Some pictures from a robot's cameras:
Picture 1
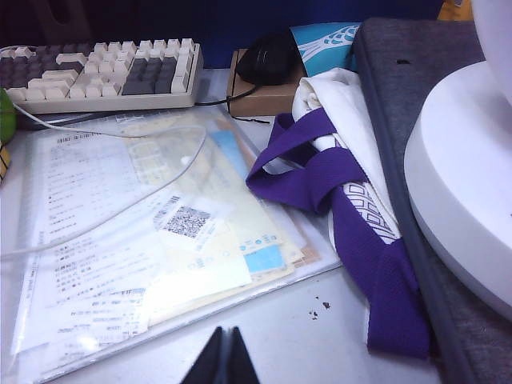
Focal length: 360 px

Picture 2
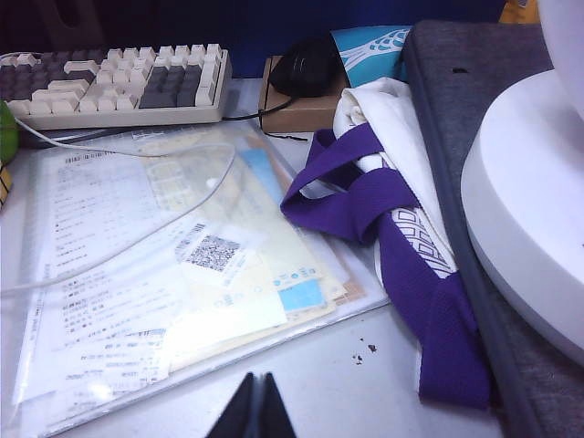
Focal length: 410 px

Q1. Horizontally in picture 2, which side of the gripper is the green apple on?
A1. left

